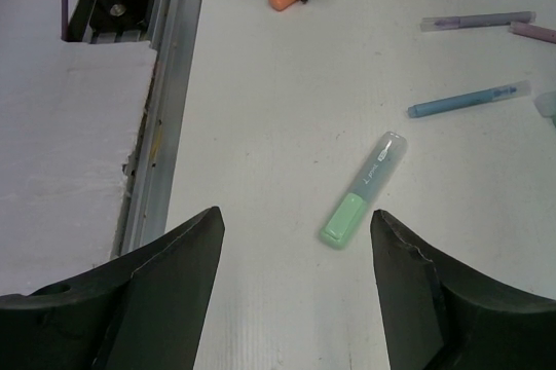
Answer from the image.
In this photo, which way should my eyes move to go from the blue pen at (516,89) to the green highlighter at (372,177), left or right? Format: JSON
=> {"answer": "left"}
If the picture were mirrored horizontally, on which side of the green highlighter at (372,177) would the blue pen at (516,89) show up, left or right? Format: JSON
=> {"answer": "left"}
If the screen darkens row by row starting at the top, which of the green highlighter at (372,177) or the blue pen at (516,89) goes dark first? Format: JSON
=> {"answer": "the blue pen"}
